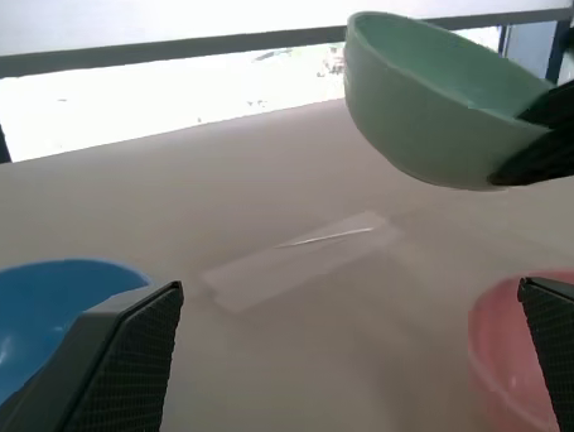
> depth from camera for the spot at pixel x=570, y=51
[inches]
10.2 inches
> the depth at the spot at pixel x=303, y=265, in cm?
38.1 centimeters
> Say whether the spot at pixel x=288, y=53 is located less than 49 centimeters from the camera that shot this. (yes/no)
no
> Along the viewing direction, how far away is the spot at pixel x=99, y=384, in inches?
2.5 inches
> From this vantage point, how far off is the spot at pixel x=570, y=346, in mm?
81 millimeters
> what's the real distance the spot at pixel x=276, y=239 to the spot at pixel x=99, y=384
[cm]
35.8 centimeters
